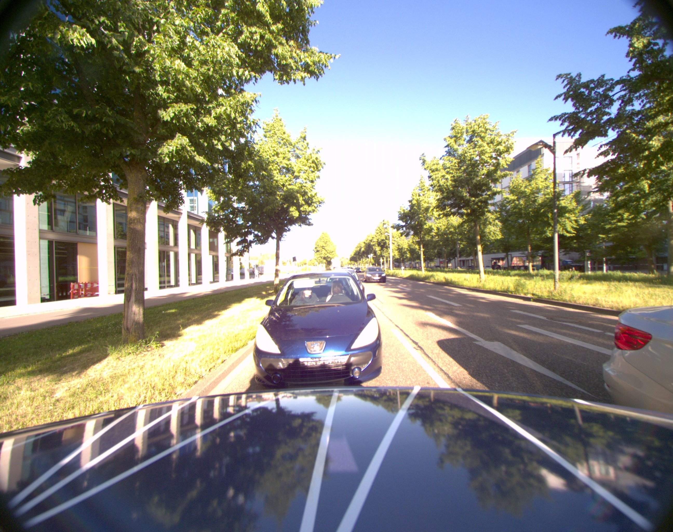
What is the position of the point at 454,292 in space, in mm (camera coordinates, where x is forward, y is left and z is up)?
(13593, -6690, -1354)

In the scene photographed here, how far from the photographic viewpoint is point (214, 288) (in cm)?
2130

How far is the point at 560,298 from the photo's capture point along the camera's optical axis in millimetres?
8442

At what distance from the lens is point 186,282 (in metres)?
22.3

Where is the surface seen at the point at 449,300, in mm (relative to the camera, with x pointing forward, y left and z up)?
(10585, -4999, -1437)

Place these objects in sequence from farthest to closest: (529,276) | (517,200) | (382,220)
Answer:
(382,220)
(517,200)
(529,276)

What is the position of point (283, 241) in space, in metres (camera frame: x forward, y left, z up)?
(14.74, 3.41, 1.67)

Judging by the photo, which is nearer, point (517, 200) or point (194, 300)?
point (194, 300)

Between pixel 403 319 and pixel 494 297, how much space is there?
6560 millimetres

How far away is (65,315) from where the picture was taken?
9.17m

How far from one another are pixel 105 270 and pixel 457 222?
38026mm

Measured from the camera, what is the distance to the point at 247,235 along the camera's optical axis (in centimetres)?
1356

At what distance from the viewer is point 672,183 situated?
13.1 m

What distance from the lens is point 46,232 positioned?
1334cm

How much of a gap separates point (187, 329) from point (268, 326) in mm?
4783

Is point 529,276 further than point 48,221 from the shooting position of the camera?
Yes

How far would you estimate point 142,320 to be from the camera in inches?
307

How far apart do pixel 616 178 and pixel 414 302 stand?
24.5ft

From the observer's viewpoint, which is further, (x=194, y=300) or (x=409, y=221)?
(x=409, y=221)

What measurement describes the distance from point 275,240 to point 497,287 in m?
14.0

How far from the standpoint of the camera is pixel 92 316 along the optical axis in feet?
30.0

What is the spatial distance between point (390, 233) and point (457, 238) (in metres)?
10.6

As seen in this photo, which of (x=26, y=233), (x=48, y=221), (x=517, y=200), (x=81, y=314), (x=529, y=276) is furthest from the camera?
(x=517, y=200)
